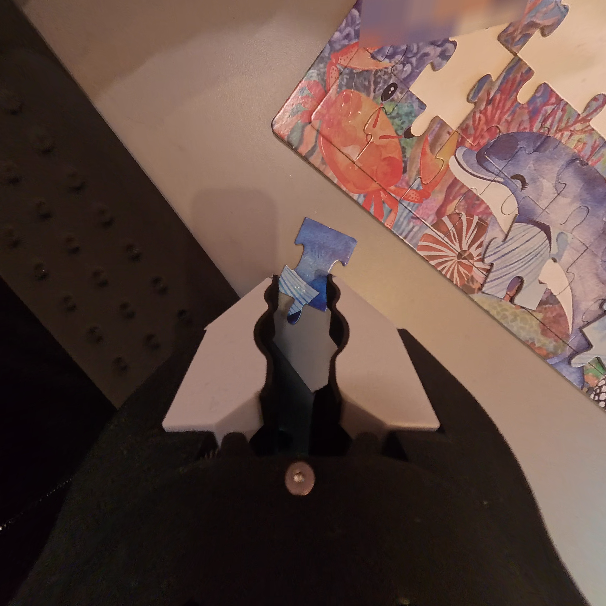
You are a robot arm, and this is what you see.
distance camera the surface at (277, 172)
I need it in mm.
146 millimetres
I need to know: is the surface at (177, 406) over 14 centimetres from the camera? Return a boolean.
false
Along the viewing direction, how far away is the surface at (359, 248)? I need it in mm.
152 millimetres
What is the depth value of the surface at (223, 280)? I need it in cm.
15.3 centimetres
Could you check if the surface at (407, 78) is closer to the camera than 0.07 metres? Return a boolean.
false
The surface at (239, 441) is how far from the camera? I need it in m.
0.059 metres
